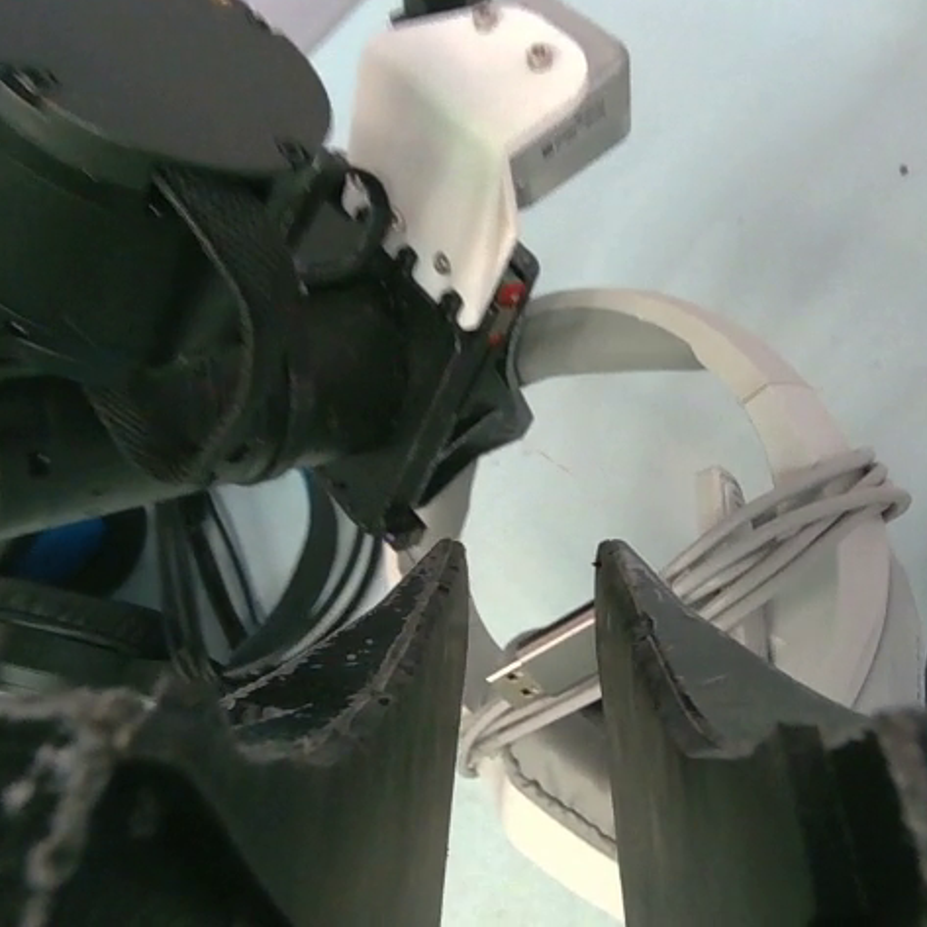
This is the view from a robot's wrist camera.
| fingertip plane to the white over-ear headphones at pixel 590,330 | 116 mm |
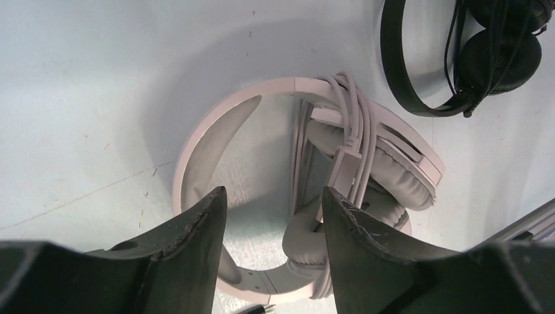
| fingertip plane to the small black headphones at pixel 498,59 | 166 mm |
